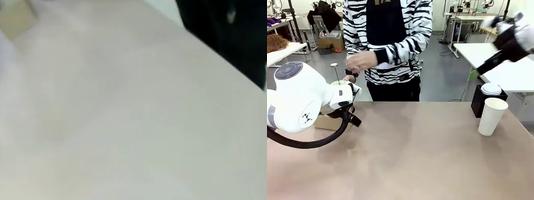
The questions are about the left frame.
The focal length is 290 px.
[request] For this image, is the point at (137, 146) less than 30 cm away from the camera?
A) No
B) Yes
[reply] A
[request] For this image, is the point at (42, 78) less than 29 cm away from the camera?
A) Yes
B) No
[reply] B
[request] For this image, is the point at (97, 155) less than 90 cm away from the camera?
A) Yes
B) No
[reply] A
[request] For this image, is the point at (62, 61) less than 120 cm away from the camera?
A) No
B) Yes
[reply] B
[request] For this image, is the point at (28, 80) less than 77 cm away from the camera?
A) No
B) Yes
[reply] B
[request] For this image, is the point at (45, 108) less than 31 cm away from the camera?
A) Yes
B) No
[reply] B
